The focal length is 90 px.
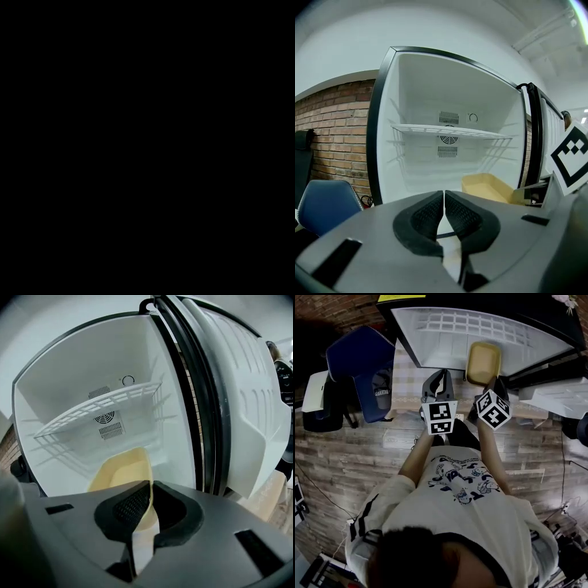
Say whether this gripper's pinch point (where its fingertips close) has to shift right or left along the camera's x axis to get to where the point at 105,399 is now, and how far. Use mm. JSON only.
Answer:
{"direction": "left", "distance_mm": 91}

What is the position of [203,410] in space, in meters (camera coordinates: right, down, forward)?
(0.080, -0.044, 0.103)

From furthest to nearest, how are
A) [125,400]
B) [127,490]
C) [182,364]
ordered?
1. [125,400]
2. [182,364]
3. [127,490]

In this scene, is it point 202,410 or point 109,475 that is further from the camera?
point 109,475

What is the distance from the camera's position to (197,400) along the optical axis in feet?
0.347

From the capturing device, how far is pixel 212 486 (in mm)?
132

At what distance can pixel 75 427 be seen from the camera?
1.011 feet

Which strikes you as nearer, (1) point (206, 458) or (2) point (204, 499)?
(2) point (204, 499)

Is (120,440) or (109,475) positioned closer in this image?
(109,475)

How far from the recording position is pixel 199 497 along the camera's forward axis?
60mm

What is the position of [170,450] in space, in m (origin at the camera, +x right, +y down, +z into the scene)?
(0.074, 0.028, 0.262)

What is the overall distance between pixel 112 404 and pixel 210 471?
26.8 cm

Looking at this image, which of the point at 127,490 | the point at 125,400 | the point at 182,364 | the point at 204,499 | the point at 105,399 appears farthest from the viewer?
the point at 125,400

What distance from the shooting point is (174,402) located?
14.6 cm

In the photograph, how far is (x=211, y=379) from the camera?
7.5cm

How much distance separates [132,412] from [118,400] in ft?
0.430

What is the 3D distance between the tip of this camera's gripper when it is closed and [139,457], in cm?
10.3

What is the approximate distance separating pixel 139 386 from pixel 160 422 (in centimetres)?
13.6

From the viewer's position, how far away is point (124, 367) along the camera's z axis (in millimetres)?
263

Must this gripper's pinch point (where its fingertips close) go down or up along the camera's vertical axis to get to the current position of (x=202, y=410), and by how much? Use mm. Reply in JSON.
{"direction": "up", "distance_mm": 94}

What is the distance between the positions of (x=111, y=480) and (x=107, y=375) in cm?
36.3

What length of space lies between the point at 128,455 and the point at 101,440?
19.1 centimetres

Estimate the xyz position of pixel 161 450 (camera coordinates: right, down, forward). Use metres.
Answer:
(0.066, 0.041, 0.370)

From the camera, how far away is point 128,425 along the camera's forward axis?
338 mm

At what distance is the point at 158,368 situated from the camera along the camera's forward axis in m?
0.146

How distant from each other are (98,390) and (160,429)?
0.287 metres

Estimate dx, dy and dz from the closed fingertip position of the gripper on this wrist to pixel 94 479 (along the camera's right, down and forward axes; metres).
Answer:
(-0.108, 0.028, 0.051)
